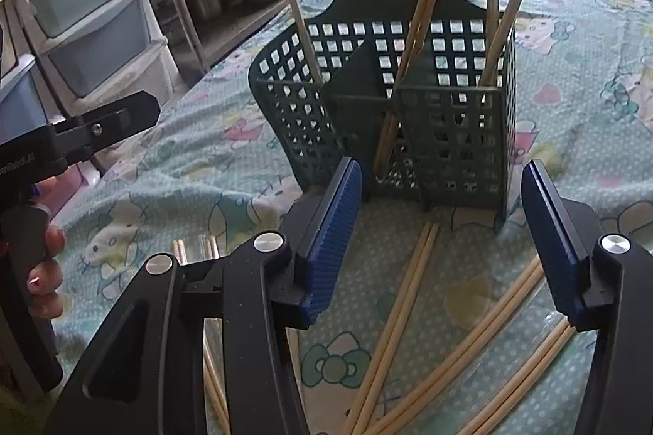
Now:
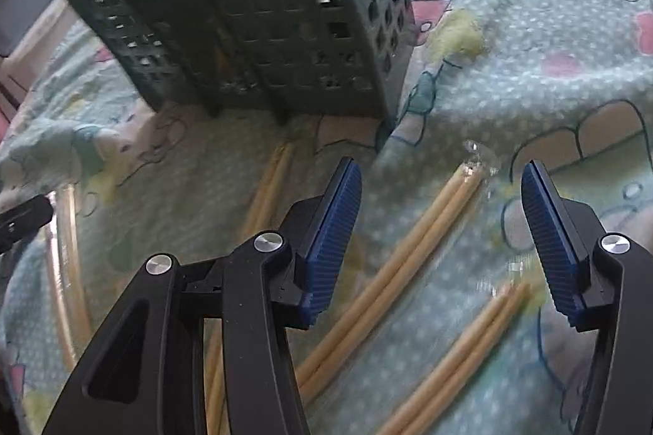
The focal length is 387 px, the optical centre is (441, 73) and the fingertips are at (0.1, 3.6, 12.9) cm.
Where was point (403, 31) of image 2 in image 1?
[510, 155]
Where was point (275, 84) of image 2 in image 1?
[429, 184]
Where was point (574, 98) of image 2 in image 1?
[617, 200]
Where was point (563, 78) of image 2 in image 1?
[610, 188]
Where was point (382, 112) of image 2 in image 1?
[500, 206]
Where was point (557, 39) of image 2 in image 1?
[607, 164]
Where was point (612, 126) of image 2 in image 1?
[639, 216]
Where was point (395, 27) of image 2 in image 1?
[510, 154]
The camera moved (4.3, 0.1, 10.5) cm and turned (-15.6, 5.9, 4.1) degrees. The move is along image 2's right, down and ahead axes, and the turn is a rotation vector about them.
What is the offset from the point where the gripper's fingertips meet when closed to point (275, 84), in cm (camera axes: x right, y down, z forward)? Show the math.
Same point in image 1: (429, 184)
Lens distortion: too large to triangulate
Estimated depth ~ 16.5 cm
Right of the camera ~ -7.6 cm
Down from the camera ~ 0.5 cm
From the fingertips = (right, down, depth) - fingertips = (-7.6, 0.5, 16.5) - (0.1, 3.6, 12.9) = (-7.7, -3.1, 3.6) cm
If I closed now, would that point be between the fingertips? no
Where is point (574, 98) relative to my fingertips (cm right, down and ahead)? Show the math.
Same point in image 1: (617, 200)
Lens distortion: too large to triangulate
Estimated depth ~ 15.3 cm
Right of the camera ~ 5.5 cm
Down from the camera ~ 1.0 cm
From the fingertips = (right, down, depth) - fingertips = (5.5, 1.0, 15.3) - (0.1, 3.6, 12.9) = (5.4, -2.6, 2.4) cm
If I closed now, would that point be between the fingertips? no
